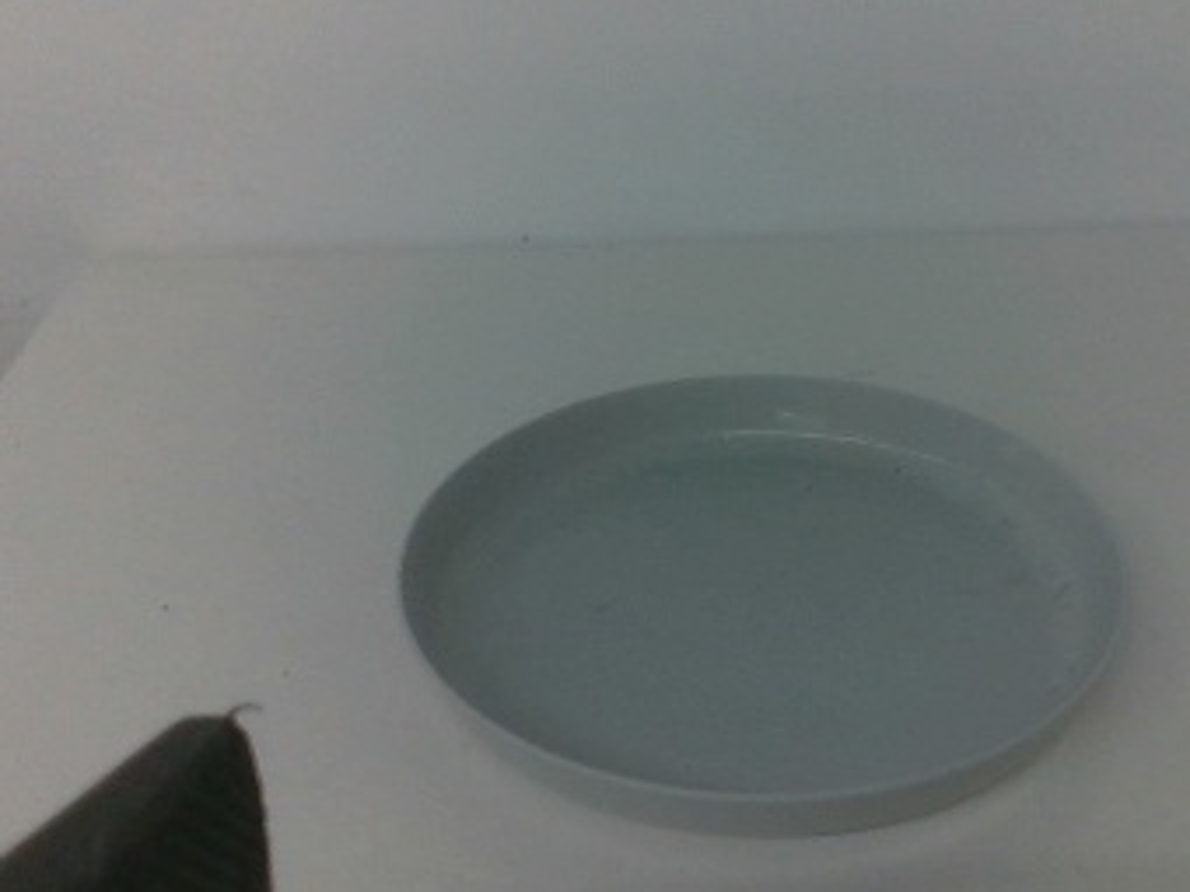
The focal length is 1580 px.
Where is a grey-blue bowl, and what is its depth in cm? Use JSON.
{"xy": [764, 596], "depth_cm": 41.8}
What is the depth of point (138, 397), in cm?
52.7
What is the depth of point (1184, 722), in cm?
37.7
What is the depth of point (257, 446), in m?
0.495
